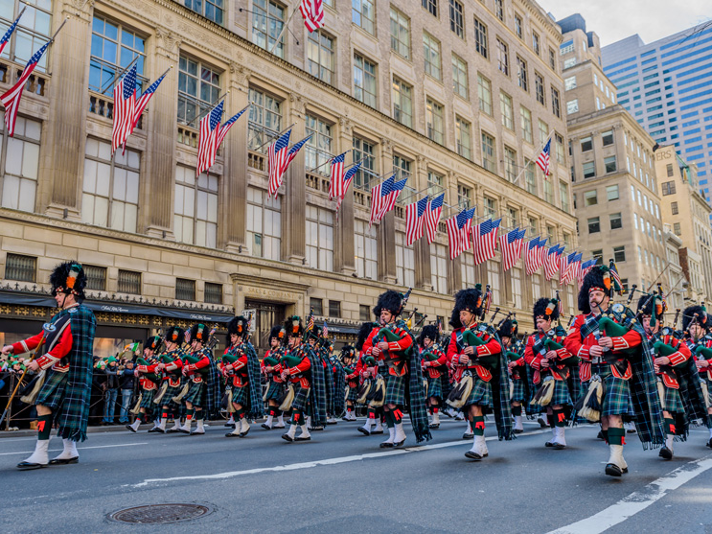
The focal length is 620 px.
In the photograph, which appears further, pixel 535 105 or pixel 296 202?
pixel 535 105

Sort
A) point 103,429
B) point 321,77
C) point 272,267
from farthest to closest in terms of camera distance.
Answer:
point 321,77 > point 272,267 > point 103,429

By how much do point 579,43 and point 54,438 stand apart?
8014cm

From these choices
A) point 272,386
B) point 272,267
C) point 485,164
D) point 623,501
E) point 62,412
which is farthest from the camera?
point 485,164

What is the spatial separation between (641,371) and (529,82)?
48305mm

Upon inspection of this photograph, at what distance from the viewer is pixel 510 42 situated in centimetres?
4904

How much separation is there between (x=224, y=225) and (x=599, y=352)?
1950cm

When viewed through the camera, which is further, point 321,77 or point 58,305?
point 321,77

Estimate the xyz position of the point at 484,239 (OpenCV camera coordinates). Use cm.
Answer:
(661, -143, 3165)

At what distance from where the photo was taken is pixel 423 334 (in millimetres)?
18093

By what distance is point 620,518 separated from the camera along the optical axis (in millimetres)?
4637

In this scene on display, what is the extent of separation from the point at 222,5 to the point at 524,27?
112ft

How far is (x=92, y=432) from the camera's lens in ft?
46.1

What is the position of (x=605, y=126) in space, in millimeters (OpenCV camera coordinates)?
(26933, -15226, 66276)

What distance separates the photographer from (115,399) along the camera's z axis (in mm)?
15957

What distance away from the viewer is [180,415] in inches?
519

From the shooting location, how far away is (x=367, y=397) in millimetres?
11646

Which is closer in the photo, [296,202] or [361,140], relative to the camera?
[296,202]

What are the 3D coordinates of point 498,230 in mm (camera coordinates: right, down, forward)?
(9656, -2462, 41583)

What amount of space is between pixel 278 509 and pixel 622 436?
3.82 meters

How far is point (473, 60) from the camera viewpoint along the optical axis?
43.6 metres

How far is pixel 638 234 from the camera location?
63918 mm

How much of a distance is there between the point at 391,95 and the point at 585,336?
96.2 ft
